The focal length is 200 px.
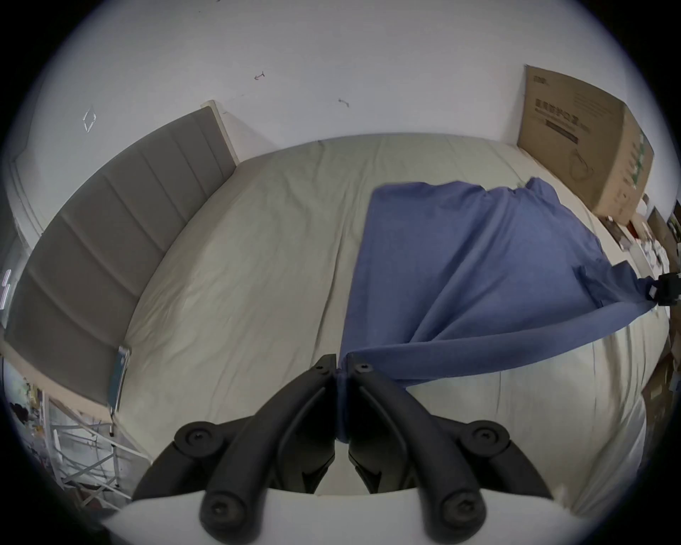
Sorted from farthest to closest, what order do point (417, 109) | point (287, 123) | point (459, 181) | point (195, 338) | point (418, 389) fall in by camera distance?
point (287, 123) > point (417, 109) > point (459, 181) > point (195, 338) > point (418, 389)

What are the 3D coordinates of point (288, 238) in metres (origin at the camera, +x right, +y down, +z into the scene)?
(-0.100, -0.066, 0.375)

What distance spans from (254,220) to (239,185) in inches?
12.21

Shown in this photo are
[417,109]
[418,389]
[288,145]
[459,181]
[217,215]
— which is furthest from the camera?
[288,145]

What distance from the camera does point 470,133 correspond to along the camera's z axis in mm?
688

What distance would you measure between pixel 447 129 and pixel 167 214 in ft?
3.869

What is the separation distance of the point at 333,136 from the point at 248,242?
71.3 cm

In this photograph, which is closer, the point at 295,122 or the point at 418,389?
the point at 418,389

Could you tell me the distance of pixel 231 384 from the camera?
0.219 meters

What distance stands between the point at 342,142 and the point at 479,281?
0.758 metres

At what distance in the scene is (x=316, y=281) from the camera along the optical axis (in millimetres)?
302

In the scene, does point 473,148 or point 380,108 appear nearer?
point 473,148

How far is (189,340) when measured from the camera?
0.269m

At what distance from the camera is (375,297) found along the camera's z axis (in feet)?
0.841

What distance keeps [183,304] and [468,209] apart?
0.586m

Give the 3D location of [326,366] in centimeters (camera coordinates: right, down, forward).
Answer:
(-0.7, 4.6, 9.3)

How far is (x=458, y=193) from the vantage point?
0.354m

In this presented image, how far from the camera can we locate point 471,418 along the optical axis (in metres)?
0.152

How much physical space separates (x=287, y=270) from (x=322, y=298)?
0.086 meters

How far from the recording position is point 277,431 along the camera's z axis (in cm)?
4.9

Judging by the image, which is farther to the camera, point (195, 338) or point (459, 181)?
point (459, 181)

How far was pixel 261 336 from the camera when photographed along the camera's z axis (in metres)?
0.259

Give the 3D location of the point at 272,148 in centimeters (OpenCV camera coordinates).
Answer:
(-33.5, -61.5, 83.4)
